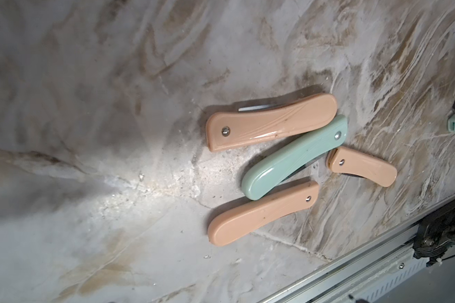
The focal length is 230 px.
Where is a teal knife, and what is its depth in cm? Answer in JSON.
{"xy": [271, 170], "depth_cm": 16.7}
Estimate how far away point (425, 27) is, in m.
0.19
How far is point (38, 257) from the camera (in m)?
0.13
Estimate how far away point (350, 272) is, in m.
0.29
